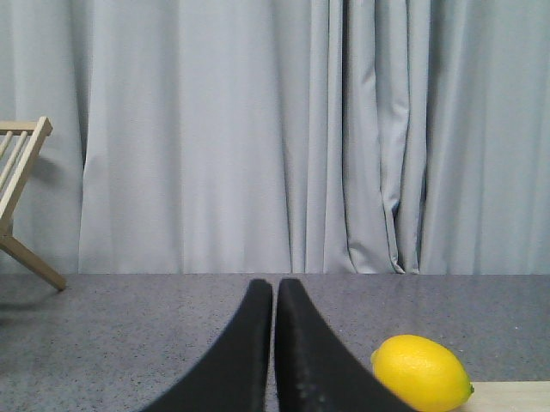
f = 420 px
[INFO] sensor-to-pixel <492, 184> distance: 78 centimeters
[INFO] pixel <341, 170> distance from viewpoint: 74 centimeters
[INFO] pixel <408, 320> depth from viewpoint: 61 centimeters
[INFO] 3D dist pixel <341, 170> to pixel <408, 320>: 26 centimeters
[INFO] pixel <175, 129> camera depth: 73 centimeters
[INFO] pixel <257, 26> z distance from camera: 69 centimeters
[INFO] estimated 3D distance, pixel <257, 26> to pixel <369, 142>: 26 centimeters
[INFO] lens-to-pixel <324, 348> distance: 8 centimeters
